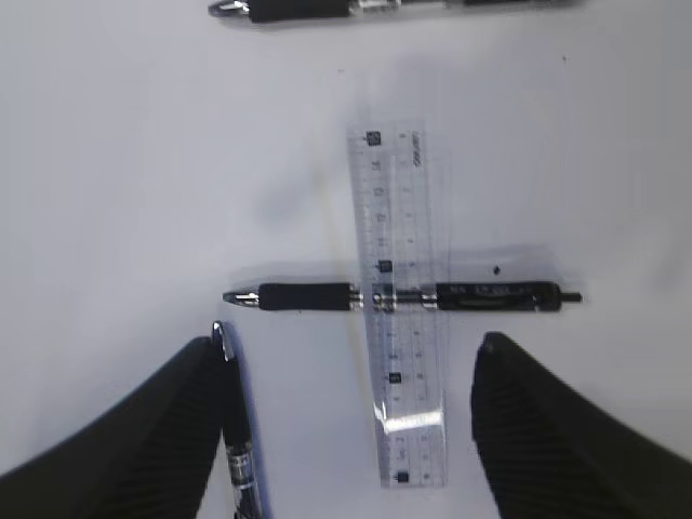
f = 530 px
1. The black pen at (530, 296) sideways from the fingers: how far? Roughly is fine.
Right 8 centimeters.
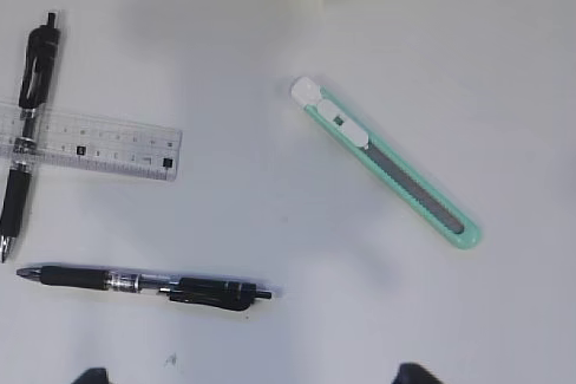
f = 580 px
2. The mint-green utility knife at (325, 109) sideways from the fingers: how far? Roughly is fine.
Right 5 centimeters.
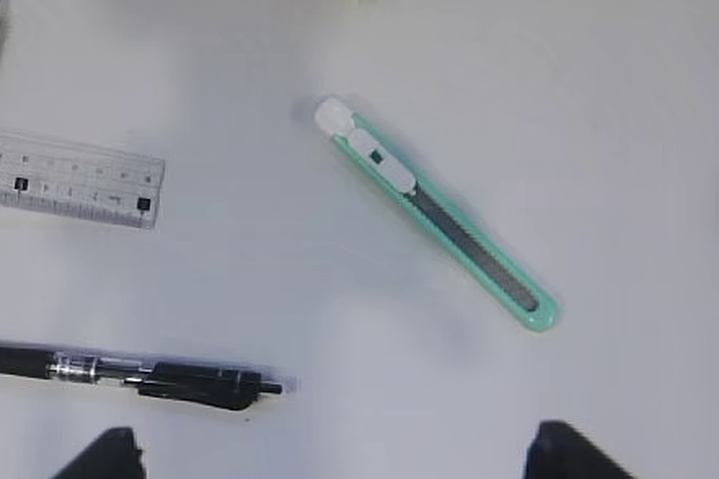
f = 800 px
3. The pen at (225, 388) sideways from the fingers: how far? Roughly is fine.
Left 4 centimeters.
